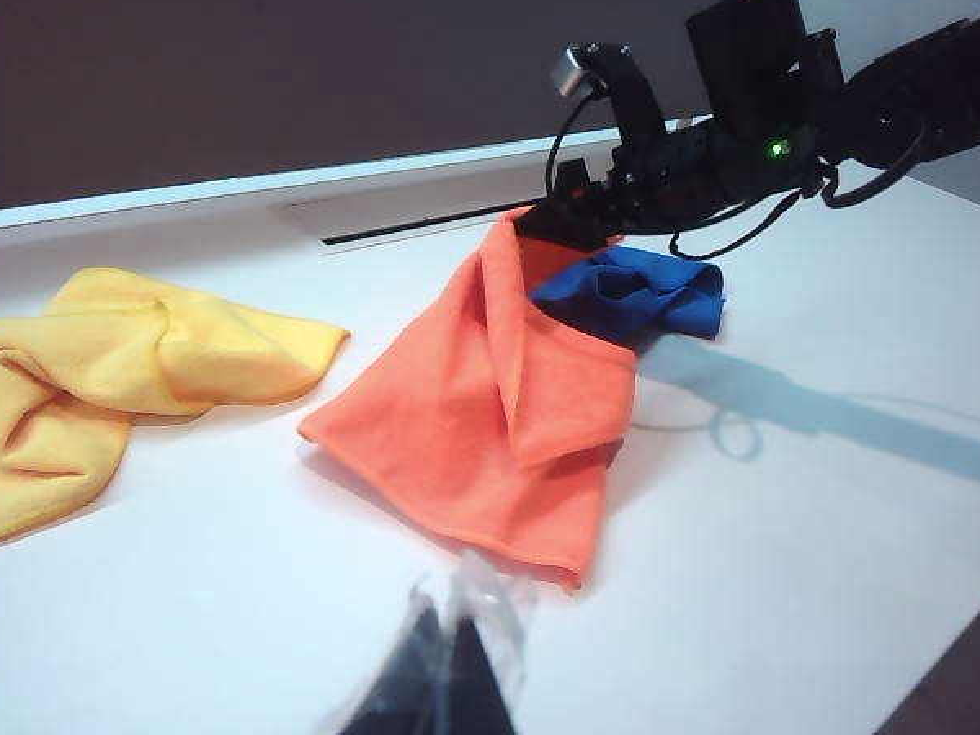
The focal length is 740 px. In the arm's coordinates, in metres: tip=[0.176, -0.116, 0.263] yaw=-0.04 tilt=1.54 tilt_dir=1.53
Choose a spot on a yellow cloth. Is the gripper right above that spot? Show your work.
Yellow cloth: pixel (126, 343)
Going straight down, the gripper lands: below the picture
Error right in the picture ~ -0.228 m
Error up in the picture ~ 0.342 m
Picture right, in the arm's axes = (cos(yaw), sin(yaw)) = (cos(-0.04), sin(-0.04)) = (0.999, -0.040)
Picture up, in the arm's axes = (-sin(yaw), cos(yaw)) = (0.040, 0.999)
Move = error right * picture right + error up * picture up = -0.228 * (0.999, -0.040) + 0.342 * (0.040, 0.999) = (-0.214, 0.351) m
New position = tip + move = (0.176, -0.116) + (-0.214, 0.351) = (-0.038, 0.235) m
Length of the move = sqrt((-0.214)**2 + 0.351**2) = 0.411 m
Lined up (within 0.02 m)? 0.411 >= 0.02, so no
